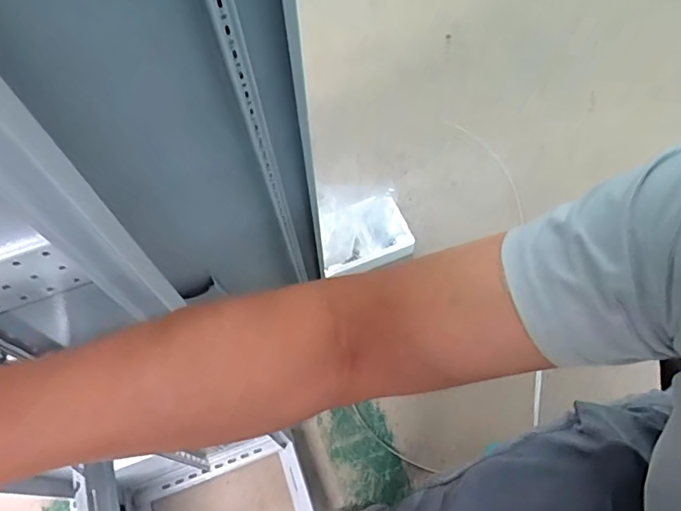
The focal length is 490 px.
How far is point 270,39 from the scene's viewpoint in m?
0.407

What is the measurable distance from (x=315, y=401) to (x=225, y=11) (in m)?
0.279

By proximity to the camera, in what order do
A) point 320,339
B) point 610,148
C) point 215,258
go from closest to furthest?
1. point 320,339
2. point 215,258
3. point 610,148

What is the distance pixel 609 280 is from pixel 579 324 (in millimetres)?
26

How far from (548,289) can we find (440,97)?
121.2 centimetres

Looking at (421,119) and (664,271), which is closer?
(664,271)

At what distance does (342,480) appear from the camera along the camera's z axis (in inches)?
40.62

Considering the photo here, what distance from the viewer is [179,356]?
0.268 metres

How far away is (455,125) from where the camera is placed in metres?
1.457

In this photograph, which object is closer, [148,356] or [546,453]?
[148,356]

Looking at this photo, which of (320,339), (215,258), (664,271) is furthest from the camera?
(215,258)

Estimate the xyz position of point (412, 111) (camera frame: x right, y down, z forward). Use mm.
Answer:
(201, -405, 1396)

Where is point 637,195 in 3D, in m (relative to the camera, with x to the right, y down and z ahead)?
(0.145, -0.029, 0.243)

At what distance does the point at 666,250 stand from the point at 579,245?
3.6 centimetres

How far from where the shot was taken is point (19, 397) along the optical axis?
0.222 metres

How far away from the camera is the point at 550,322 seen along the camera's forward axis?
25.2 centimetres

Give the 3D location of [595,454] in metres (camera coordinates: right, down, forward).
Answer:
(0.218, 0.170, 0.416)

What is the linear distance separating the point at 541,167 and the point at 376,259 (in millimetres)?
519

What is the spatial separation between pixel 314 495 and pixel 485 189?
893mm

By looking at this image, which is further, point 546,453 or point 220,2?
point 546,453

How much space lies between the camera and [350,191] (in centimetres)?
119.1

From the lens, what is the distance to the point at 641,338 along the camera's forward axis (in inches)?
9.51

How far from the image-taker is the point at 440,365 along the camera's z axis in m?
0.286
